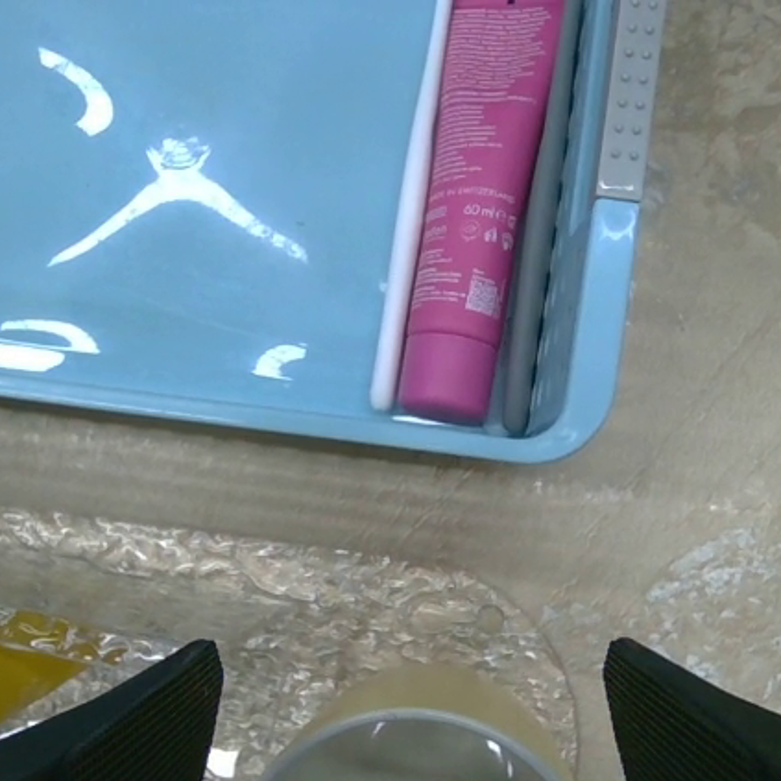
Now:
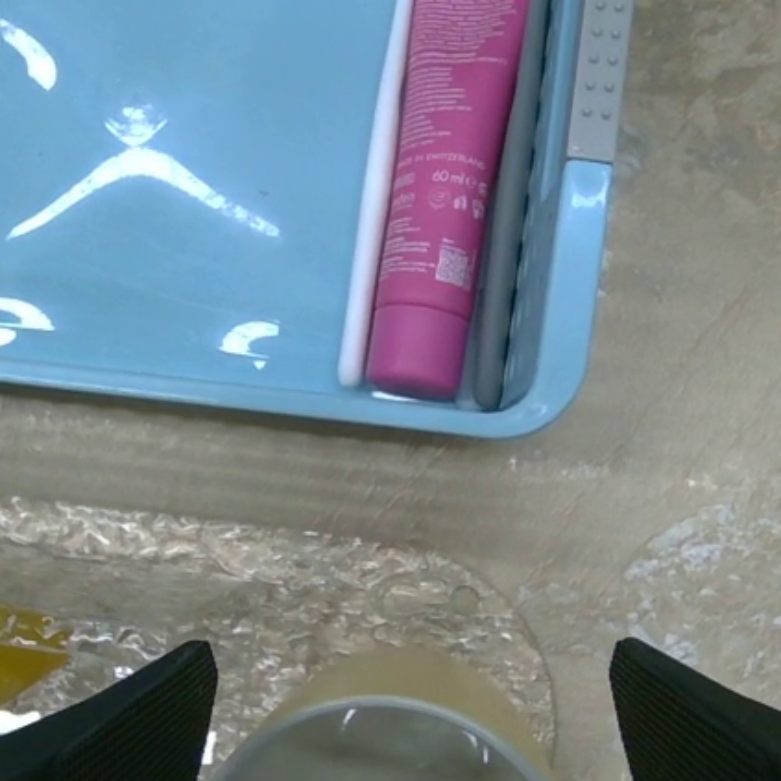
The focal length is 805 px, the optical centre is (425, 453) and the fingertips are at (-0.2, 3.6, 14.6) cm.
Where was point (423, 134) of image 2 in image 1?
[455, 169]
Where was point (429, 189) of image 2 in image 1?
[461, 222]
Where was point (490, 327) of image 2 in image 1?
[518, 355]
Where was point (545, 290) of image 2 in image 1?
[574, 321]
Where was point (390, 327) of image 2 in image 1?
[421, 354]
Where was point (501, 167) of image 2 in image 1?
[530, 201]
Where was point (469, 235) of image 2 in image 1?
[499, 266]
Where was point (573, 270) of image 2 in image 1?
[601, 302]
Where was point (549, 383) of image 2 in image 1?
[577, 411]
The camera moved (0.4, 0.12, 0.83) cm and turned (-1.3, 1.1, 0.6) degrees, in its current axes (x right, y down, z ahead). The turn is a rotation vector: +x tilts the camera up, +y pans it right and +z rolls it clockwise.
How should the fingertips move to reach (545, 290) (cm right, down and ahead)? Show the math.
Same point in image 1: (574, 321)
Lens distortion: small
Corrected for the turn = (574, 321) rotated by (1.3, -1.1, -0.6) degrees = (557, 301)
Shift in x = 557 - 545 = 12 px
Pixels from centre = 557 - 425 = 132 px
Depth = (focal length * move right - pixels from centre * move ahead) / shift = (805 * 0.4 - 132 * 0.83) / 12 = (322 - 109.56) / 12 = 212.44 / 12 = 17.7 cm
Right of the camera = (x - centre x) * depth / focal length = (545 - 425) * 17.7 / 805 = 2.6 cm
Down from the camera = (y - centre y) * depth / focal length = (290 - 453) * 17.7 / 805 = -3.6 cm
Offset = (right, down, depth) - fingertips = (2.6, -3.6, 17.7) - (-0.2, 3.6, 14.6) = (2.8, -7.2, 3.1) cm
If I closed now, would that point be between the fingertips? no
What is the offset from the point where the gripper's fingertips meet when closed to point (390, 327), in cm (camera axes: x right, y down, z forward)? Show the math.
Same point in image 1: (421, 354)
Lens distortion: small
Corrected for the turn = (421, 354) rotated by (1.3, -1.1, -0.6) degrees = (404, 336)
Shift in x = 404 - 390 = 14 px
Pixels from centre = 404 - 425 = -21 px
Depth = (focal length * move right - pixels from centre * move ahead) / shift = (805 * 0.4 - (-21) * 0.83) / 14 = (322 - (-17.43)) / 14 = 339.43 / 14 = 24.2 cm
Right of the camera = (x - centre x) * depth / focal length = (390 - 425) * 24.2 / 805 = -1.1 cm
Down from the camera = (y - centre y) * depth / focal length = (327 - 453) * 24.2 / 805 = -3.8 cm
Offset = (right, down, depth) - fingertips = (-1.1, -3.8, 24.2) - (-0.2, 3.6, 14.6) = (-0.9, -7.4, 9.6) cm
If I closed now, would that point be between the fingertips? no
